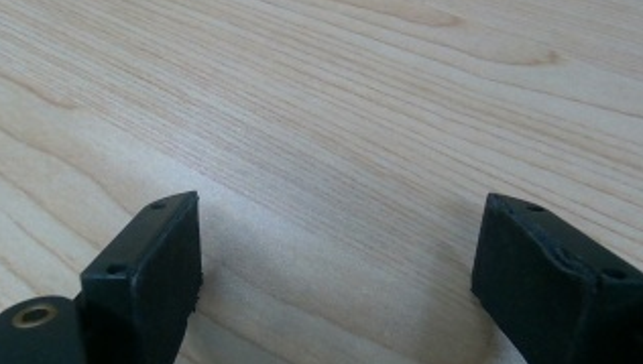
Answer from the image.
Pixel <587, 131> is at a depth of 133 mm.
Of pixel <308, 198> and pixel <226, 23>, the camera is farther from pixel <226, 23>.
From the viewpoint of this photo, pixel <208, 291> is 102 mm away.
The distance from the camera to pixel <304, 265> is 107 mm.
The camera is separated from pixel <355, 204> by 117 mm.
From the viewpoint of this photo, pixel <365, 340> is 98 mm away.
